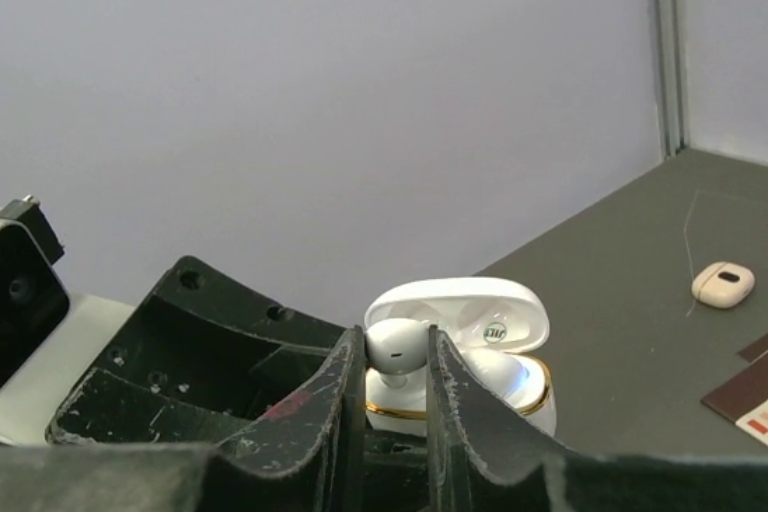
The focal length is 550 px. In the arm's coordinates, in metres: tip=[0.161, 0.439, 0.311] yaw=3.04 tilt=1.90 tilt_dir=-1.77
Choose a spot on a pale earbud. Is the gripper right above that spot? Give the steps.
Pale earbud: pixel (397, 340)
Going straight down, the gripper lands at: (400, 342)
Error right in the picture ≈ 0.002 m
Error up in the picture ≈ -0.008 m
Picture right, in the arm's axes = (cos(yaw), sin(yaw)) = (cos(3.04), sin(3.04)) = (-0.995, 0.101)
Picture up, in the arm's axes = (-sin(yaw), cos(yaw)) = (-0.101, -0.995)
Move = error right · picture right + error up · picture up = 0.002 · (-0.995, 0.101) + (-0.008) · (-0.101, -0.995) = (-0.001, 0.008) m
New position = tip + move = (0.161, 0.439) + (-0.001, 0.008) = (0.160, 0.447) m
Length of the move = √((-0.001)² + 0.008²) = 0.008 m
Lined up (within 0.02 m)? 0.008 < 0.02, so yes
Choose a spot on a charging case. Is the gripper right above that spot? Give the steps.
Charging case: pixel (494, 313)
Going straight down, the gripper lands at: (400, 342)
Error right in the picture ≈ 0.026 m
Error up in the picture ≈ 0.002 m
Picture right, in the arm's axes = (cos(yaw), sin(yaw)) = (cos(3.04), sin(3.04)) = (-0.995, 0.101)
Picture up, in the arm's axes = (-sin(yaw), cos(yaw)) = (-0.101, -0.995)
Move = error right · picture right + error up · picture up = 0.026 · (-0.995, 0.101) + 0.002 · (-0.101, -0.995) = (-0.026, 0.001) m
New position = tip + move = (0.161, 0.439) + (-0.026, 0.001) = (0.135, 0.440) m
Length of the move = √((-0.026)² + 0.001²) = 0.026 m
Lined up (within 0.02 m)? 0.026 ≥ 0.02, so no
